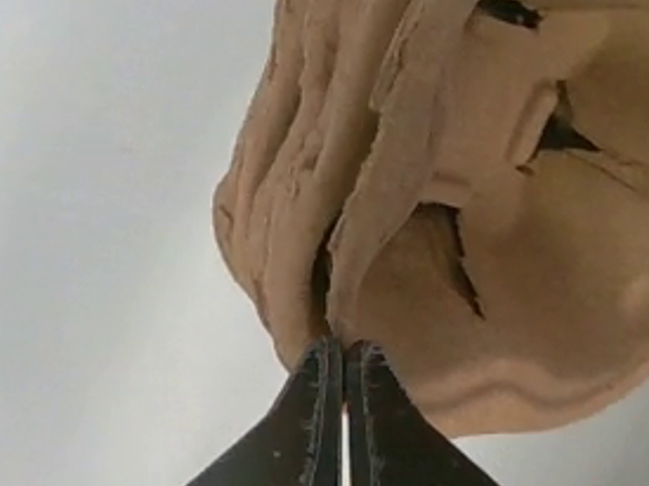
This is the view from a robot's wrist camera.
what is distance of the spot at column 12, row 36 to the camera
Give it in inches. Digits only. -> 10.7
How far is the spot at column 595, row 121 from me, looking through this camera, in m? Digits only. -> 0.214
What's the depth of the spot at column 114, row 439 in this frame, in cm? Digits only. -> 32.7
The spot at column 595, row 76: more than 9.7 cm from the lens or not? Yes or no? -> Yes
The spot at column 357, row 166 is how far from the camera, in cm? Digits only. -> 14.7
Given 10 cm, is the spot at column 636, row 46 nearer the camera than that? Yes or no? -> No
